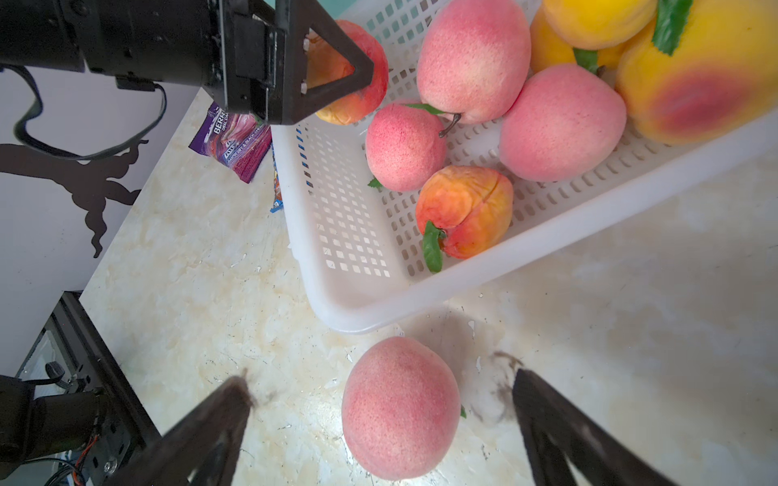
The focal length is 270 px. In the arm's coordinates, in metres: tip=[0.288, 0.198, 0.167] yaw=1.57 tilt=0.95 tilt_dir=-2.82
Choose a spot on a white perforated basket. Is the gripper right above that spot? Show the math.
White perforated basket: pixel (368, 280)
Going straight down, the gripper lands at: (441, 379)
Error right in the picture ≈ -0.053 m
Error up in the picture ≈ 0.066 m
Picture right, in the arm's axes = (cos(yaw), sin(yaw)) = (cos(1.57), sin(1.57)) = (0.001, 1.000)
Picture up, in the arm's axes = (-sin(yaw), cos(yaw)) = (-1.000, 0.001)
Move = error right * picture right + error up * picture up = -0.053 * (0.001, 1.000) + 0.066 * (-1.000, 0.001) = (-0.066, -0.053) m
Goal = tip + move = (0.288, 0.198) + (-0.066, -0.053) = (0.222, 0.145) m
Distance to move = sqrt((-0.066)^2 + (-0.053)^2) = 0.085 m
Lined up (within 0.02 m)? 0.085 >= 0.02, so no
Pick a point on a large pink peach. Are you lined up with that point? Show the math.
Large pink peach: pixel (401, 395)
Going straight down, the gripper lands at: (441, 379)
Error right in the picture ≈ -0.020 m
Error up in the picture ≈ -0.008 m
Picture right, in the arm's axes = (cos(yaw), sin(yaw)) = (cos(1.57), sin(1.57)) = (0.001, 1.000)
Picture up, in the arm's axes = (-sin(yaw), cos(yaw)) = (-1.000, 0.001)
Move = error right * picture right + error up * picture up = -0.020 * (0.001, 1.000) + (-0.008) * (-1.000, 0.001) = (0.008, -0.020) m
Goal = tip + move = (0.288, 0.198) + (0.008, -0.020) = (0.296, 0.178) m
Distance to move = sqrt(0.008^2 + (-0.020)^2) = 0.022 m
Lined up (within 0.02 m)? 0.022 >= 0.02, so no
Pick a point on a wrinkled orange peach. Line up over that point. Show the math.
Wrinkled orange peach: pixel (466, 198)
Going straight down, the gripper lands at: (441, 379)
Error right in the picture ≈ 0.031 m
Error up in the picture ≈ 0.108 m
Picture right, in the arm's axes = (cos(yaw), sin(yaw)) = (cos(1.57), sin(1.57)) = (0.001, 1.000)
Picture up, in the arm's axes = (-sin(yaw), cos(yaw)) = (-1.000, 0.001)
Move = error right * picture right + error up * picture up = 0.031 * (0.001, 1.000) + 0.108 * (-1.000, 0.001) = (-0.108, 0.031) m
Goal = tip + move = (0.288, 0.198) + (-0.108, 0.031) = (0.180, 0.229) m
Distance to move = sqrt((-0.108)^2 + 0.031^2) = 0.112 m
Already lined up (within 0.02 m)? 0.112 >= 0.02, so no
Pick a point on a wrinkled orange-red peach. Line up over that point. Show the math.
Wrinkled orange-red peach: pixel (328, 65)
Going straight down, the gripper lands at: (441, 379)
Error right in the picture ≈ -0.049 m
Error up in the picture ≈ 0.197 m
Picture right, in the arm's axes = (cos(yaw), sin(yaw)) = (cos(1.57), sin(1.57)) = (0.001, 1.000)
Picture up, in the arm's axes = (-sin(yaw), cos(yaw)) = (-1.000, 0.001)
Move = error right * picture right + error up * picture up = -0.049 * (0.001, 1.000) + 0.197 * (-1.000, 0.001) = (-0.197, -0.049) m
Goal = tip + move = (0.288, 0.198) + (-0.197, -0.049) = (0.091, 0.149) m
Distance to move = sqrt((-0.197)^2 + (-0.049)^2) = 0.203 m
Already lined up (within 0.02 m)? 0.203 >= 0.02, so no
